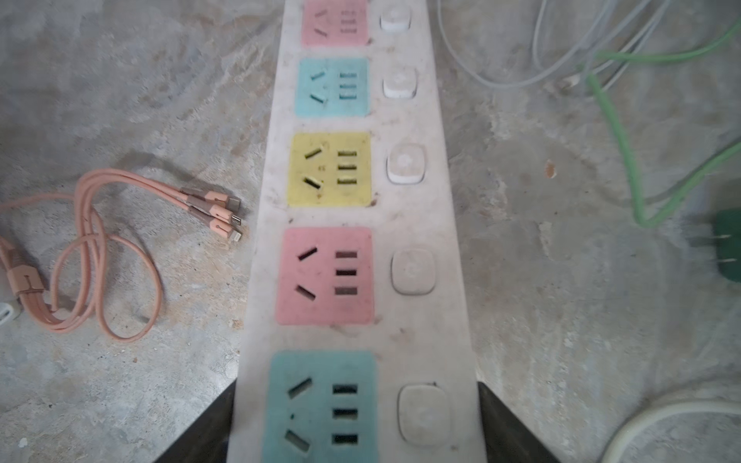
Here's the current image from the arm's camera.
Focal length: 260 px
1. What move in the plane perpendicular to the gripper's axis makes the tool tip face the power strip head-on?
1 millimeter to the right / 18 millimeters up
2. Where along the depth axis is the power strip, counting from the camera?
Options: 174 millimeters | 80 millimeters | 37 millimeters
80 millimeters
